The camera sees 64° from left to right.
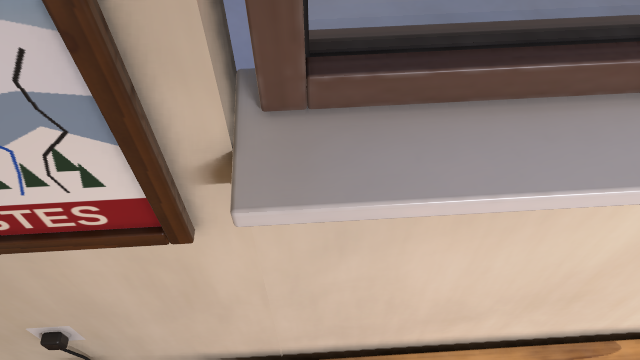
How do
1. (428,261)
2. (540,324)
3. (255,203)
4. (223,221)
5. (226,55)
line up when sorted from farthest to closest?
(540,324), (428,261), (223,221), (226,55), (255,203)

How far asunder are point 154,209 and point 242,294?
319 millimetres

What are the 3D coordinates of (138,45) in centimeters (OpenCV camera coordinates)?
(-14.6, -10.9, 41.4)

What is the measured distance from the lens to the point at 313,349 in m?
1.118

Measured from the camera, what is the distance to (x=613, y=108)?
1.820 ft

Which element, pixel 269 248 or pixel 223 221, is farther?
pixel 269 248

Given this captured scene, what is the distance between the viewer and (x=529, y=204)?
0.502m

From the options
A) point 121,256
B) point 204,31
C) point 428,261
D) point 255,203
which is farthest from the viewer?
point 428,261

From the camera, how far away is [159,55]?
0.424 m

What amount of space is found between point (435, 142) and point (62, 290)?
2.014ft

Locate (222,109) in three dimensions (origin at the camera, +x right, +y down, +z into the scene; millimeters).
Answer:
(-91, -66, 481)

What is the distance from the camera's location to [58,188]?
1.796ft

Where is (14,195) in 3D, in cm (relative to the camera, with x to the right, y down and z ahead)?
(-32.9, 1.7, 55.3)

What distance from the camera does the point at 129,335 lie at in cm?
97.4

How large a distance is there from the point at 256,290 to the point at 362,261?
0.618 ft

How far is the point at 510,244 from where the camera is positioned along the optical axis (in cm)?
75.2

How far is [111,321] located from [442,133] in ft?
2.263

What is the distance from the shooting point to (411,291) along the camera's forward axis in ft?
2.882

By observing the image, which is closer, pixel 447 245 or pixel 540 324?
pixel 447 245

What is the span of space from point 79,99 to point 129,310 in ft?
1.746

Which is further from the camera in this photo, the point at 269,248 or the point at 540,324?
the point at 540,324

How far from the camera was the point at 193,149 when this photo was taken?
0.527 metres

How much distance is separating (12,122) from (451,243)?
561 millimetres
